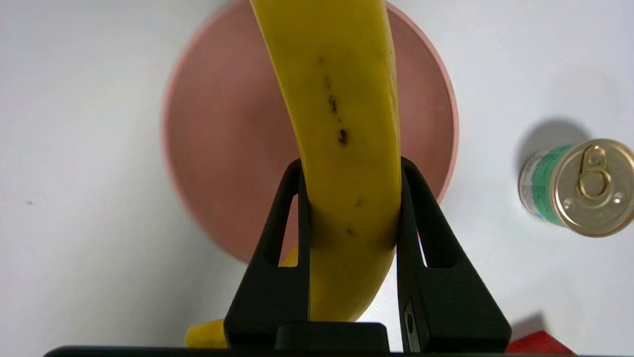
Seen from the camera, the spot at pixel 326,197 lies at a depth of 9.6 cm.
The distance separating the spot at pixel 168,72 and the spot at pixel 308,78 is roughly 18.7 cm.
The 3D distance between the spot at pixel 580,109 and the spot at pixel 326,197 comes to 26.4 cm.
